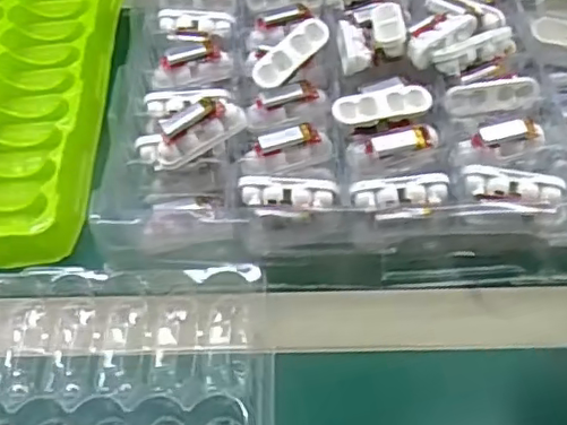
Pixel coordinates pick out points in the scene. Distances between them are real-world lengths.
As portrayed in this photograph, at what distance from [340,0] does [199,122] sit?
16.9 cm

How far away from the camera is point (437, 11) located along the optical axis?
1.564ft

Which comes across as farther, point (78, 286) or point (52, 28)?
point (52, 28)

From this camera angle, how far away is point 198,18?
51.3 cm

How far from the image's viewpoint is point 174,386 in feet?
1.21

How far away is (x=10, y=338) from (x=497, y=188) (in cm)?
31.2

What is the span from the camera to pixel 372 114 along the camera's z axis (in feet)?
1.37

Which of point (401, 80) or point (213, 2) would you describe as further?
point (213, 2)

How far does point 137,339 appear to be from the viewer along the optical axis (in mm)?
386

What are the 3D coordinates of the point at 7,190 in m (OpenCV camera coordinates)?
(-0.199, -0.016, 0.465)

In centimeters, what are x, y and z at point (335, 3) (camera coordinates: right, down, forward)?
(4.0, -16.1, 50.1)

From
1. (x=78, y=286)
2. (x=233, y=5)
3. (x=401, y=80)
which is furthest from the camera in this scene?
(x=233, y=5)

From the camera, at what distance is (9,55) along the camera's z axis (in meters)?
0.53

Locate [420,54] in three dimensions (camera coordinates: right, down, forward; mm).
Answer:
(93, -107, 442)

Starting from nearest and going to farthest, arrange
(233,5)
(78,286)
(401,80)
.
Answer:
(78,286) → (401,80) → (233,5)

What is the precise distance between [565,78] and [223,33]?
26.1 centimetres

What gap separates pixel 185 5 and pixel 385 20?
0.557 feet

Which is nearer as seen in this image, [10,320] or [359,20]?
[10,320]

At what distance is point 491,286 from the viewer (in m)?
0.41

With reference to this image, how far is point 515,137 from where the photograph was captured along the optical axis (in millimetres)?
423

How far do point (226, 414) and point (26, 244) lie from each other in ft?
0.57

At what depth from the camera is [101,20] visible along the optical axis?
21.96 inches

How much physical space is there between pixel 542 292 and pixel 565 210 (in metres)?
0.06
